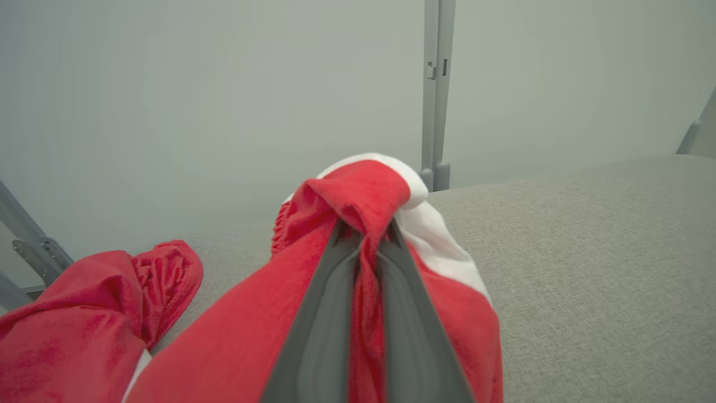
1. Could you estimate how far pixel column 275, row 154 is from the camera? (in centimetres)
Around 60.8 cm
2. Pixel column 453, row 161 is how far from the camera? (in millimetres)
Around 717 mm
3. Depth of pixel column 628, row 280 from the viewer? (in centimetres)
Around 23.5 cm
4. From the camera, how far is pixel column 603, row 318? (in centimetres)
Around 20.9 cm
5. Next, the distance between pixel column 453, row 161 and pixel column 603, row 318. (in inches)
Around 21.4 in
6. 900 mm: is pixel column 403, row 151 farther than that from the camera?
No
